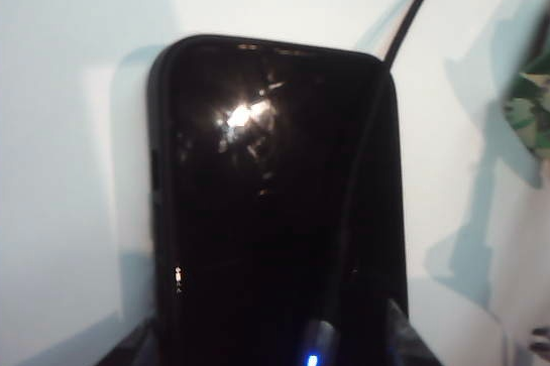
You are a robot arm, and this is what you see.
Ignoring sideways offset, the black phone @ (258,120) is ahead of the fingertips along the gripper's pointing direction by 4.1 cm.
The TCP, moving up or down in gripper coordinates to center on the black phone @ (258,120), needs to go 2.8 cm up.
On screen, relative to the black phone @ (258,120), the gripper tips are lower.
